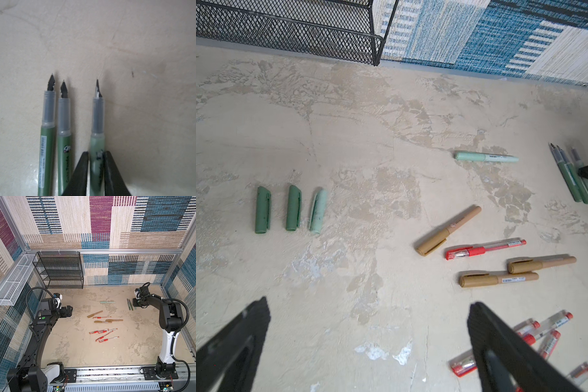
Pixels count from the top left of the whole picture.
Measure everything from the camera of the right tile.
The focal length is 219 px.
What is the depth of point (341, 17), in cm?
35.0
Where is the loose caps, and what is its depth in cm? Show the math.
Location: (293, 208)
Edges: (292, 231), (295, 186)
Span in pixels = sqrt((295 - 292)^2 + (231 - 186)^2) = 45 px
Real span ≈ 5.7 cm
Distance from the camera = focal length * real span / span in pixels = 219 * 5.7 / 45 = 27.7 cm
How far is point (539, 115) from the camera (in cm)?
50.3
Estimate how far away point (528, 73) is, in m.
0.571
